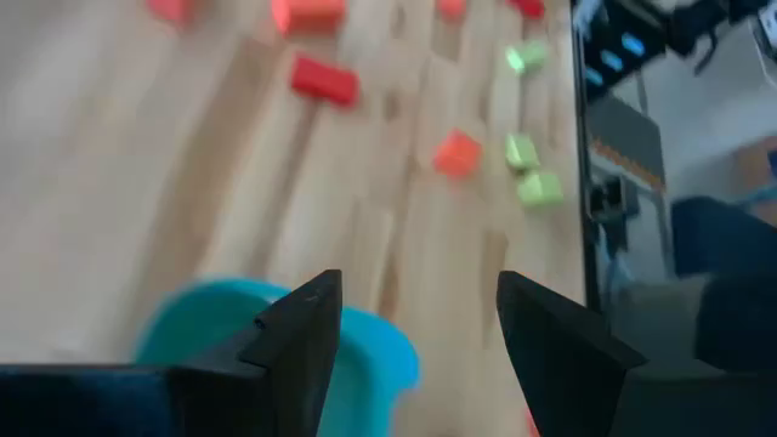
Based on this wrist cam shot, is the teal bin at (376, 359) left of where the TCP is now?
Yes.
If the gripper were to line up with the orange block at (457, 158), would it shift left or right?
right
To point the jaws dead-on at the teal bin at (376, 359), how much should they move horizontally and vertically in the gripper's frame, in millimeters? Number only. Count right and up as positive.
-20, -120
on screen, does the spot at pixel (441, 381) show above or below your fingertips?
Below.
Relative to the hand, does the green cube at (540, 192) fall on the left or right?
right
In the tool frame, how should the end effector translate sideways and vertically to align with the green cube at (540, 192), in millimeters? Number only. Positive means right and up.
140, -52
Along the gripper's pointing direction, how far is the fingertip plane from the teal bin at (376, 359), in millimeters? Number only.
118
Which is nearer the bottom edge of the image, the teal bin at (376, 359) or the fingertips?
The teal bin at (376, 359).
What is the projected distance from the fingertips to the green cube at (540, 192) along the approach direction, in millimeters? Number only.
288
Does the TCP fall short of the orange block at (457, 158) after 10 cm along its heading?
Yes.
